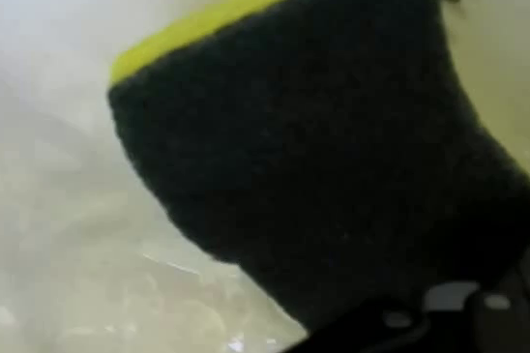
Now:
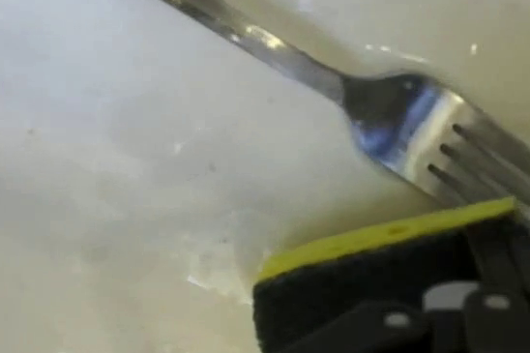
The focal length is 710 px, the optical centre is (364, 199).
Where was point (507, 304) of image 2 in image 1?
on the gripper
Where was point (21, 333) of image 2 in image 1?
out of view
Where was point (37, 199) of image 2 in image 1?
out of view
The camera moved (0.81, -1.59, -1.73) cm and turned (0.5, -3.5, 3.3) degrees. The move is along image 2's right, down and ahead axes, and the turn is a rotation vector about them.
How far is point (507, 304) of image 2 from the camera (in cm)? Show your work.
In image 1: it moves with the camera, so can't triangulate
Estimated depth ≈ 12.7 cm
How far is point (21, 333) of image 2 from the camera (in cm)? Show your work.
In image 1: out of view, so can't triangulate
Estimated depth ≈ 22.1 cm
